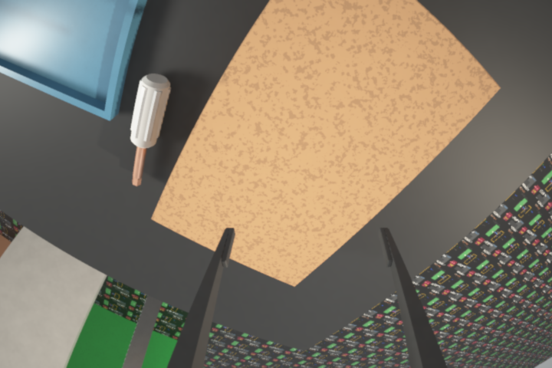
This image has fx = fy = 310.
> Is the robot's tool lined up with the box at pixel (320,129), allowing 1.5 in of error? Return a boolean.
true
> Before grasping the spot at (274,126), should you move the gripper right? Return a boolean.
false
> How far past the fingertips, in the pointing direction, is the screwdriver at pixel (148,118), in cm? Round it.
approximately 11 cm
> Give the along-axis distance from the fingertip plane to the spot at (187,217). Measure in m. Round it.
approximately 0.07 m
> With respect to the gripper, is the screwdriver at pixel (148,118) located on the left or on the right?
left
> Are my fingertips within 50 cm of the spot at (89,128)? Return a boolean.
true
